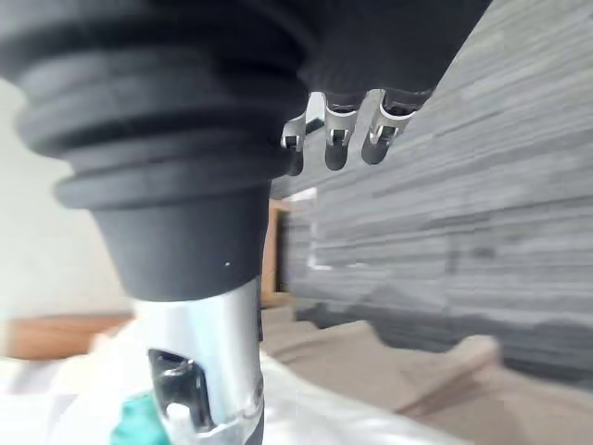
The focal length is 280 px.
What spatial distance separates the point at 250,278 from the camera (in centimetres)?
7.0

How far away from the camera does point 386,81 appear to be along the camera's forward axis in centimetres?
7.6

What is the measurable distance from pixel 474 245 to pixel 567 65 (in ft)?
1.334

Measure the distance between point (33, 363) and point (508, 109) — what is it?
1517 mm

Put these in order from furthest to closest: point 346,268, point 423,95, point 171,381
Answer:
point 346,268 → point 423,95 → point 171,381

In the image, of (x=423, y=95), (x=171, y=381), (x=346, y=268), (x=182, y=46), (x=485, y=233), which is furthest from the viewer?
(x=346, y=268)

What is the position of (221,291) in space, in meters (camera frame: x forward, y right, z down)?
(0.067, -0.016, 0.014)

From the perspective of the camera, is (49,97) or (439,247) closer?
(49,97)

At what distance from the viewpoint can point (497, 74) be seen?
65.6 cm

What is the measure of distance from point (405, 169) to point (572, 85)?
36.7cm

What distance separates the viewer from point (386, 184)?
847 mm

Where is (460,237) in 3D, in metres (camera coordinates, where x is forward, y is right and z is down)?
(0.675, 0.412, 0.010)

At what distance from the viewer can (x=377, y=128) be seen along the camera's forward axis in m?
0.141

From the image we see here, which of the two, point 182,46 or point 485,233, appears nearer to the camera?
point 182,46

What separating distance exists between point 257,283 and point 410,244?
30.50 inches

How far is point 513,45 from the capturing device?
0.635 m

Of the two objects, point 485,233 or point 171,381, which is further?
point 485,233

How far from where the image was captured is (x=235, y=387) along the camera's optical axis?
7.2 cm

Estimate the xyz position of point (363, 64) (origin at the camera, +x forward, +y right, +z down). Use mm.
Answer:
(69, 18, -41)

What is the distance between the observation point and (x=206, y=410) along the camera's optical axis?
0.069 m

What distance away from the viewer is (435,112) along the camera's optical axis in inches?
29.91

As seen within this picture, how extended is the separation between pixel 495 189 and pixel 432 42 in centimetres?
71.3

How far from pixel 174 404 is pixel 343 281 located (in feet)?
2.948
